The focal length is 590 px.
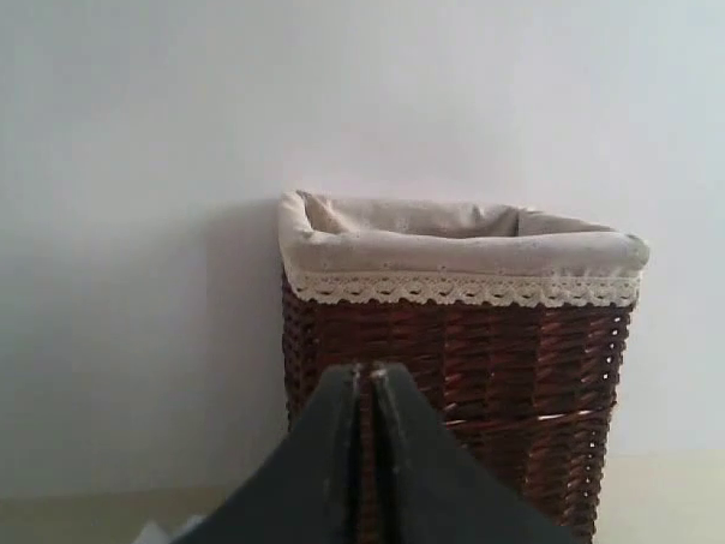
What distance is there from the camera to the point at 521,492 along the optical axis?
0.541 meters

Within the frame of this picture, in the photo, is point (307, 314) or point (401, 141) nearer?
point (307, 314)

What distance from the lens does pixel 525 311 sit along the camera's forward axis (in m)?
0.491

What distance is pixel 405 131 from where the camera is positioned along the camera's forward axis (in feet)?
2.184

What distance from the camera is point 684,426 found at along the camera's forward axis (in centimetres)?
86.3

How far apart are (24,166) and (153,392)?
285mm

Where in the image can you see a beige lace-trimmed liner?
[456,253]

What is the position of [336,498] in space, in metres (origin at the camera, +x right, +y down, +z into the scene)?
(-0.003, 0.027, 0.073)

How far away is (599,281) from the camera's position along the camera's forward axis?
501 millimetres

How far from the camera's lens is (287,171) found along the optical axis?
65.4 centimetres

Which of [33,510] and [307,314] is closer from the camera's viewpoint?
[307,314]

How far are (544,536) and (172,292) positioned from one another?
65.0 cm

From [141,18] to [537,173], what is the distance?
1.538 ft

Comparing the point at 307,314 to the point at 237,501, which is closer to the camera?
the point at 237,501

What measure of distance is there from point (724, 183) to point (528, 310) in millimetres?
446

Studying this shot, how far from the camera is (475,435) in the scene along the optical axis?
0.513m

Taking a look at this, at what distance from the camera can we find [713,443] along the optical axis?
881 millimetres

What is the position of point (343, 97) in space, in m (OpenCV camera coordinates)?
(-0.020, -0.191, 0.642)
